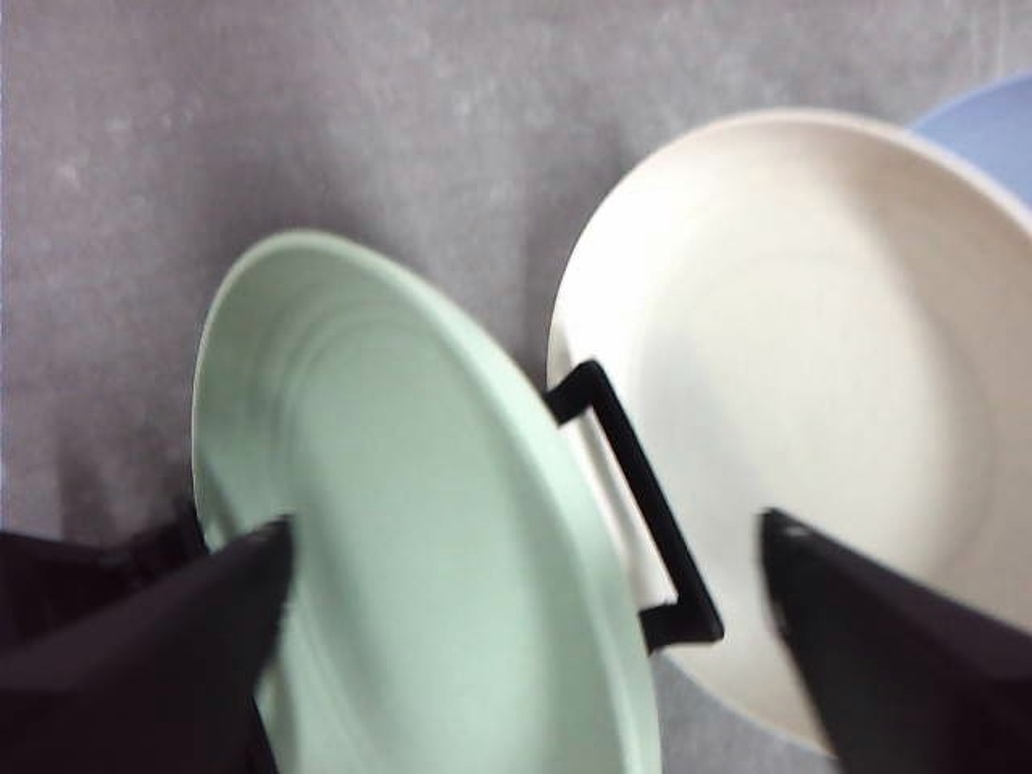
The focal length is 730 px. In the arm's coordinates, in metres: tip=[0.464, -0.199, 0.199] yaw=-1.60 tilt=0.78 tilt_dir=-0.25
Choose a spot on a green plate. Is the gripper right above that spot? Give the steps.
Green plate: at (463, 636)
Where the gripper would land: (482, 577)
Offset right in the picture ≈ -0.001 m
Offset up in the picture ≈ -0.012 m
Picture right, in the arm's axes = (cos(yaw), sin(yaw)) = (cos(-1.60), sin(-1.60)) = (-0.029, -1.000)
Picture up, in the arm's axes = (-sin(yaw), cos(yaw)) = (1.000, -0.029)
Move = offset right × picture right + offset up × picture up = -0.001 × (-0.029, -1.000) + (-0.012) × (1.000, -0.029) = (-0.012, 0.001) m
New position = tip + move = (0.464, -0.199) + (-0.012, 0.001) = (0.452, -0.198) m
Length of the move = √((-0.012)² + 0.001²) = 0.012 m
Lined up (within 0.02 m)? 0.012 < 0.02, so yes
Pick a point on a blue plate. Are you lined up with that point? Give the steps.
Blue plate: at (987, 124)
Where the gripper would land: (482, 577)
Offset right in the picture ≈ 0.208 m
Offset up in the picture ≈ 0.190 m
Picture right, in the arm's axes = (cos(yaw), sin(yaw)) = (cos(-1.60), sin(-1.60)) = (-0.029, -1.000)
Picture up, in the arm's axes = (-sin(yaw), cos(yaw)) = (1.000, -0.029)
Move = offset right × picture right + offset up × picture up = 0.208 × (-0.029, -1.000) + 0.190 × (1.000, -0.029) = (0.184, -0.214) m
New position = tip + move = (0.464, -0.199) + (0.184, -0.214) = (0.648, -0.413) m
Length of the move = √(0.184² + (-0.214)²) = 0.282 m
Lined up (within 0.02 m)? 0.282 ≥ 0.02, so no
